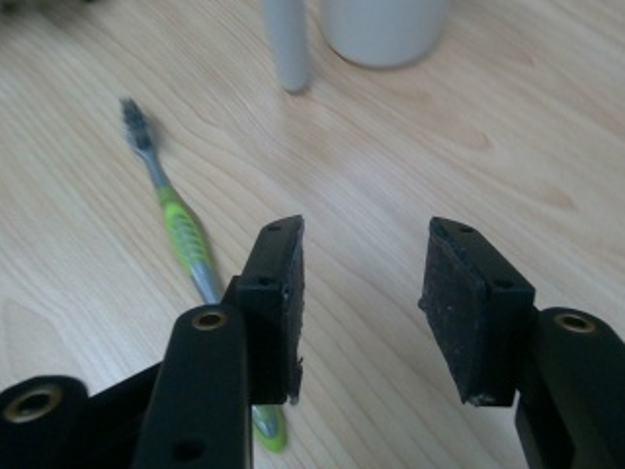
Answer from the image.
Judging from the image, how far is the spot at pixel 508,114 from the spot at pixel 301,42?
A. 5.4 cm
B. 11.5 cm
B
Length of the straight line joining the spot at pixel 79,127 and the spot at pixel 276,241?
A. 11.6 cm
B. 54.9 cm
C. 32.8 cm
D. 19.5 cm
D
Which is farther away in this picture, the spot at pixel 471,346 or the spot at pixel 456,399?
A. the spot at pixel 456,399
B. the spot at pixel 471,346
A
Along the viewing direction, how far away is the spot at pixel 301,42?
A. 9.4 cm
B. 2.0 cm
C. 4.3 cm
D. 20.3 cm
D
Any idea how far the spot at pixel 471,346 is from the spot at pixel 424,63?
A. 10.4 cm
B. 7.4 cm
C. 14.6 cm
D. 20.5 cm
D
Estimate how far from the lens the spot at pixel 508,114 is.
A. 61.9 cm
B. 13.4 cm
C. 37.2 cm
D. 22.3 cm
D
Is the spot at pixel 79,127 further back in the scene than the spot at pixel 276,241?
A. No
B. Yes
B
Is the spot at pixel 424,63 out past 40 cm from the camera?
A. No
B. Yes
A
